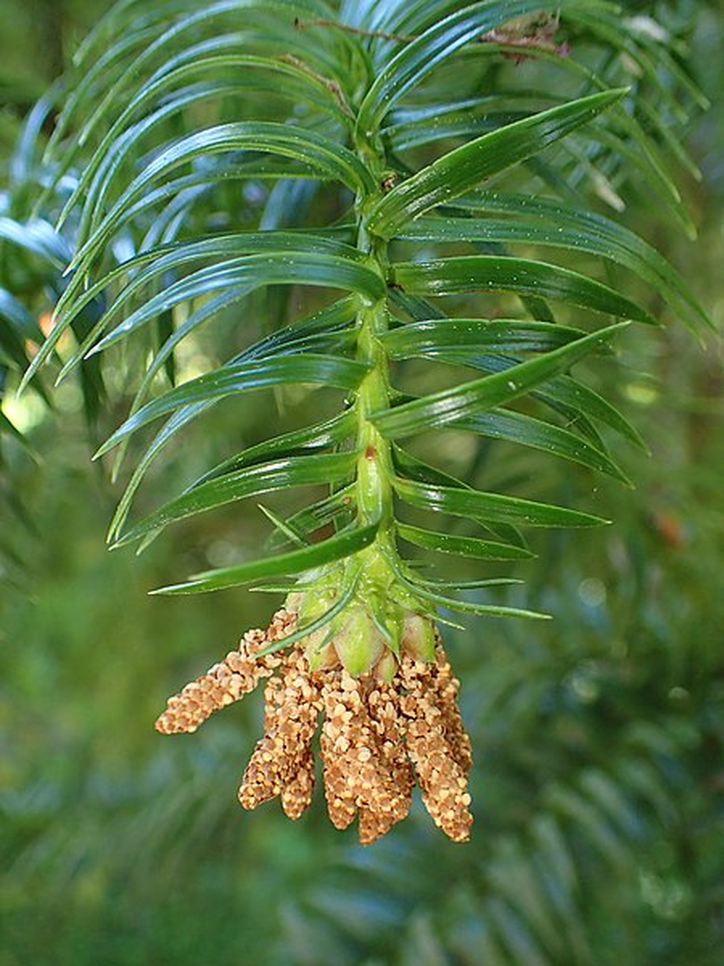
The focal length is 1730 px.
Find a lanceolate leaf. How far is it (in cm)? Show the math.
Position in the image: (559, 237)
Edge pixels: (414, 221), (703, 311)
Span in pixels = sqrt((703 - 414)^2 + (311 - 221)^2) = 303 px
Actual span ≈ 4.1 cm
Distance = focal length * actual span / span in pixels = 1730 * 4.1 / 303 = 23.4 cm
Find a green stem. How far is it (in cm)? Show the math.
Position in the image: (375, 379)
Edge pixels: (366, 144), (372, 549)
Span in pixels = sqrt((372 - 366)^2 + (549 - 144)^2) = 405 px
Actual span ≈ 5.1 cm
Distance = focal length * actual span / span in pixels = 1730 * 5.1 / 405 = 21.8 cm
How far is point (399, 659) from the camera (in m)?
0.21
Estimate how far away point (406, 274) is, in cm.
23.1
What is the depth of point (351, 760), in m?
0.21
